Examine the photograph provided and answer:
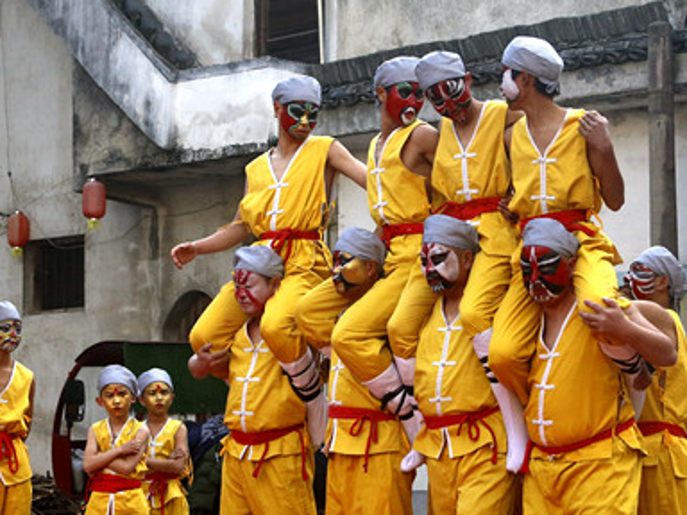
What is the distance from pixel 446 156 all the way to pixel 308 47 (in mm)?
10572

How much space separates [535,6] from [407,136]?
11.4 m

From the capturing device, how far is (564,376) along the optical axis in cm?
664

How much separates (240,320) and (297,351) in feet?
1.70

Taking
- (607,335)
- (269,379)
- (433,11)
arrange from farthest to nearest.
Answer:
(433,11), (269,379), (607,335)

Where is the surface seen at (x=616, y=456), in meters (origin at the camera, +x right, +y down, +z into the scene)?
(1.00, 0.73, 6.56)

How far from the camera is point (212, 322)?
818 cm

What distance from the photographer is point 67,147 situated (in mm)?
19476

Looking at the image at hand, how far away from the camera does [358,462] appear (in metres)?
7.35

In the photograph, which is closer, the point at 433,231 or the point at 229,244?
the point at 433,231

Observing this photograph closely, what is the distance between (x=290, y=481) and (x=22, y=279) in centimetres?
1265

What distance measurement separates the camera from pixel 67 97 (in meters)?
19.5

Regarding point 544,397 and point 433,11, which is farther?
point 433,11

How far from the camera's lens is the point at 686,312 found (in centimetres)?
1364

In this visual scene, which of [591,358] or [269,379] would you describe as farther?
[269,379]

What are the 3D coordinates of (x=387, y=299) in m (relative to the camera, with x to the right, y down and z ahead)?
(0.18, 0.17, 7.41)

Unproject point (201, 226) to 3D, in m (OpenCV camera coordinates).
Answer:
(-1.48, -0.32, 18.42)

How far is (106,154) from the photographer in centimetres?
1826

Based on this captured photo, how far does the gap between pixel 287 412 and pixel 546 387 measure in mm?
1587

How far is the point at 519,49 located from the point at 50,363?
1334cm

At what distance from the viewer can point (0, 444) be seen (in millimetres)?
9629

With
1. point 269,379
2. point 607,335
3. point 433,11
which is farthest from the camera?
point 433,11

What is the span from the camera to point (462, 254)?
7.12 meters
